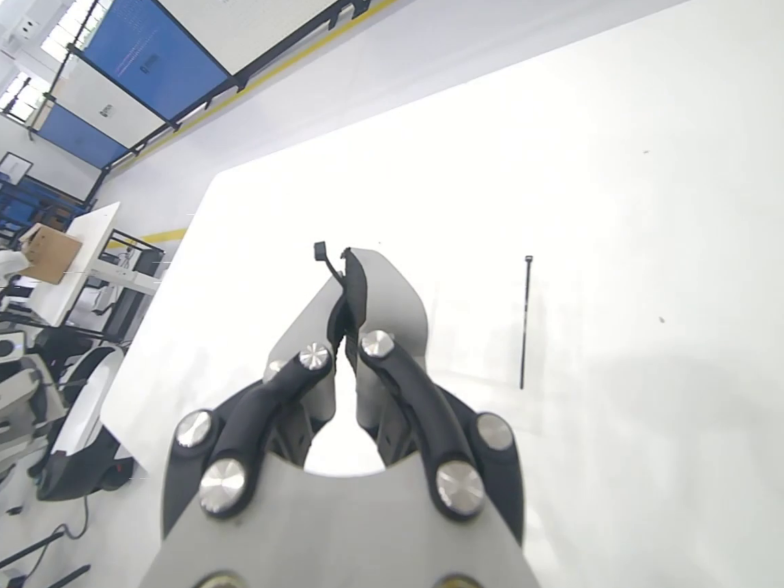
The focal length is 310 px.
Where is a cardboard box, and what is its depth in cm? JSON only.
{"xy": [48, 247], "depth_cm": 136.3}
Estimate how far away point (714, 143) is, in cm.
22.4
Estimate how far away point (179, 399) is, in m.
0.468
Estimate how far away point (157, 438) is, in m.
0.458
